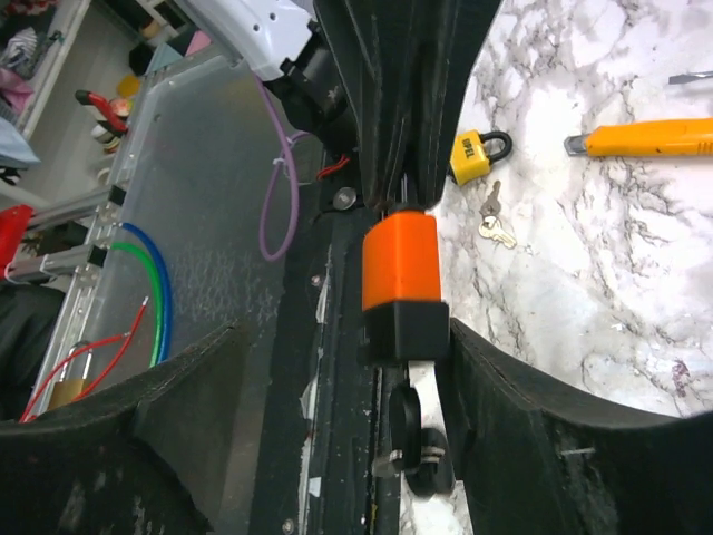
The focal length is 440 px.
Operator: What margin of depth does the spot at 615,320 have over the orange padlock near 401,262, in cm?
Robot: The front-to-back separation from the orange padlock near 401,262 back to the spot at 615,320 is 21.9 cm.
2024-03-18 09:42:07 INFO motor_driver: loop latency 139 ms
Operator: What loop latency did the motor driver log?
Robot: 139 ms
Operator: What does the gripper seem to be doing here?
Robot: It seems to be holding up an orange and black object by its top, above the edge of the work surface.
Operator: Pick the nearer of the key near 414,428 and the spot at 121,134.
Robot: From the camera's viewpoint, the closer of the key near 414,428 and the spot at 121,134 is the key near 414,428.
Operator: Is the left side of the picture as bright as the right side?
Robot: No, it's darker
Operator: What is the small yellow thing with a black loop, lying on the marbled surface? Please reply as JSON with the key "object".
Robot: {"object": "padlock"}
